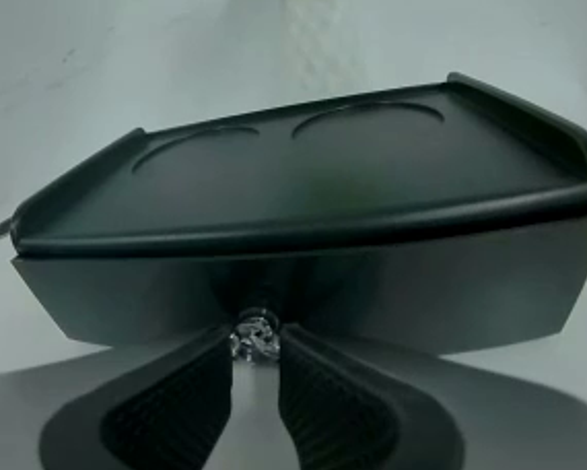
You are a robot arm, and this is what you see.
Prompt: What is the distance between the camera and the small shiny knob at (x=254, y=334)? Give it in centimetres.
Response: 11.3 centimetres or so.

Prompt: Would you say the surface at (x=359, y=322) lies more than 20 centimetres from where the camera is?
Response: no

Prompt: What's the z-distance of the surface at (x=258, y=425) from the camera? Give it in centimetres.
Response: I'd say 13.2 centimetres.

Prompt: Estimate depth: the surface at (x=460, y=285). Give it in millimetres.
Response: Approximately 114 millimetres.

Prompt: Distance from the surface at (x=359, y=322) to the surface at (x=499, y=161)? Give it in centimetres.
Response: 8.3 centimetres

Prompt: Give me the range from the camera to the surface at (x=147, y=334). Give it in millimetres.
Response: Roughly 135 millimetres from the viewpoint.

